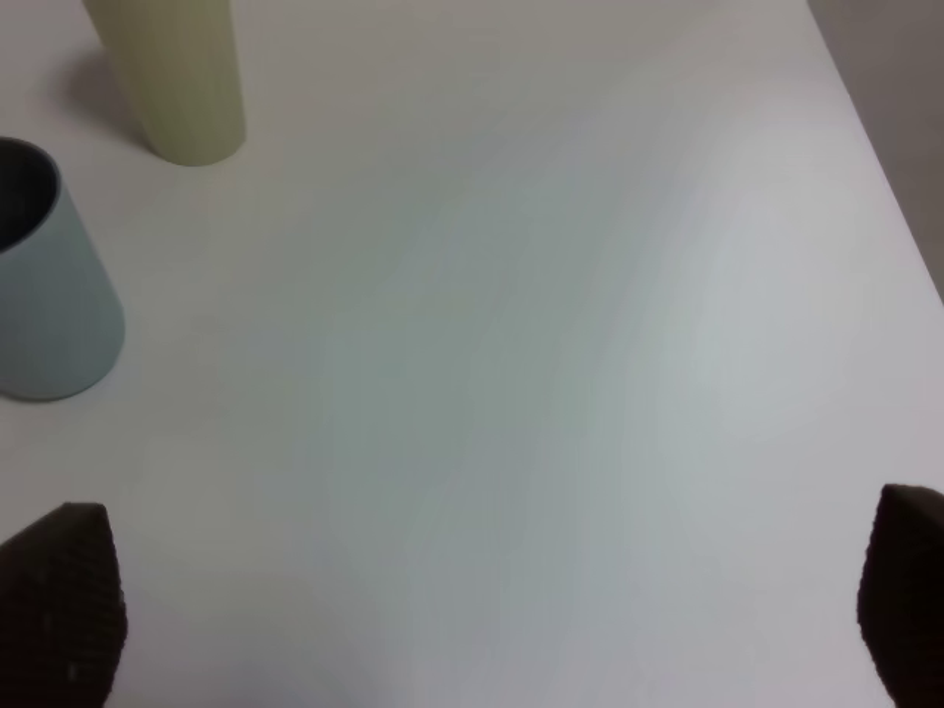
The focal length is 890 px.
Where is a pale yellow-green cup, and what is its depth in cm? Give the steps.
Position in the image: (171, 47)
Edges: (123, 85), (237, 70)
Apparent size = √((237 - 123)² + (85 - 70)²) = 115 px
Actual size ≈ 4.9 cm
Depth = focal length × actual size / apparent size = 890 × 4.9 / 115 = 37.9 cm
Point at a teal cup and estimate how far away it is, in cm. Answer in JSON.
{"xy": [61, 309], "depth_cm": 31.2}
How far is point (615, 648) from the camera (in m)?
0.312
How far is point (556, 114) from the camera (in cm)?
48.0
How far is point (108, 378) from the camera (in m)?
0.362
